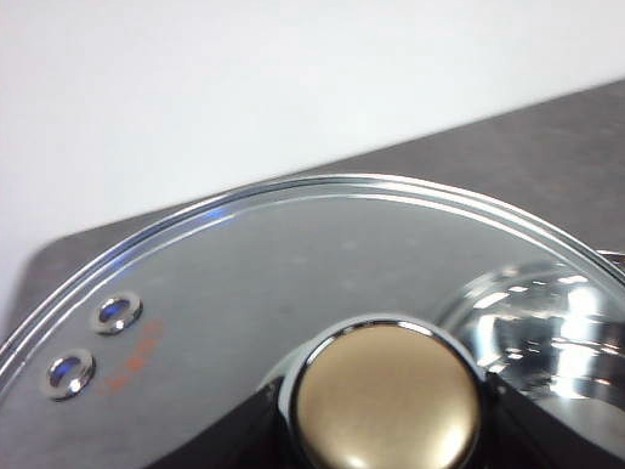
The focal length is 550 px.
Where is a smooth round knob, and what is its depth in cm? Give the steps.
Pixel: (388, 416)
Edge pixels: (295, 411), (479, 411)
Apparent size = 479 − 295 = 184 px
Actual size ≈ 3.6 cm
Distance from the camera = focal length × actual size / apparent size = 550 × 3.6 / 184 = 10.8 cm
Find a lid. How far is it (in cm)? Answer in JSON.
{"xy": [151, 365], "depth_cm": 17.7}
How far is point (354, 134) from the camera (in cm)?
82.8
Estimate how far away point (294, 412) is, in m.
0.107
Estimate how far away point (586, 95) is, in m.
0.874
